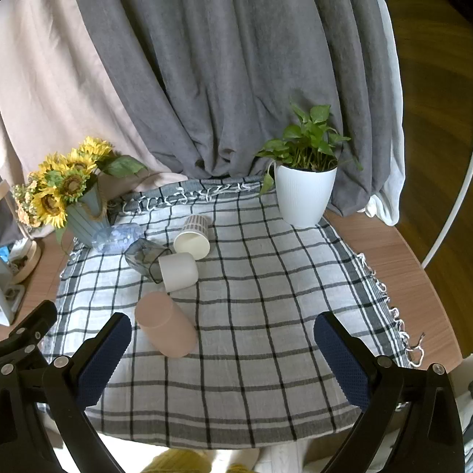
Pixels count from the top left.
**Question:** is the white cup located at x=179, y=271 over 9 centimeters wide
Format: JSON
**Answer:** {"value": false}

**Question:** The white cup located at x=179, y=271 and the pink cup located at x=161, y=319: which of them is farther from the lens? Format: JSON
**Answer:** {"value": "white cup"}

